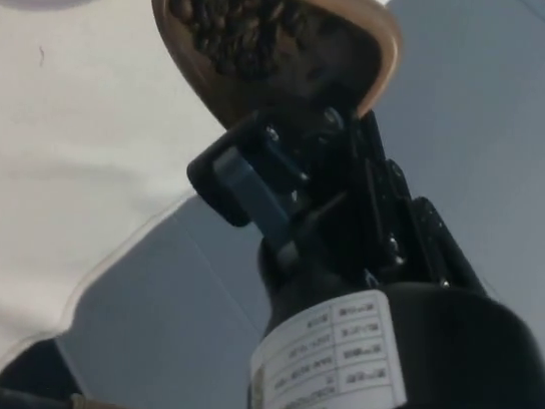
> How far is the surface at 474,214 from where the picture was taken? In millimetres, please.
The distance from the camera to the surface at 474,214 is 992 mm.
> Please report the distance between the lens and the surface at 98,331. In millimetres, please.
The surface at 98,331 is at a depth of 1204 mm.
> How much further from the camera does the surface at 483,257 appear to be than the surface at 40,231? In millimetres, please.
Along the optical axis, the surface at 483,257 is offset behind the surface at 40,231 by 473 mm.
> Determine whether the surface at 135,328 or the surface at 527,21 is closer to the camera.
Out of the surface at 135,328 and the surface at 527,21, closest to the camera is the surface at 527,21.
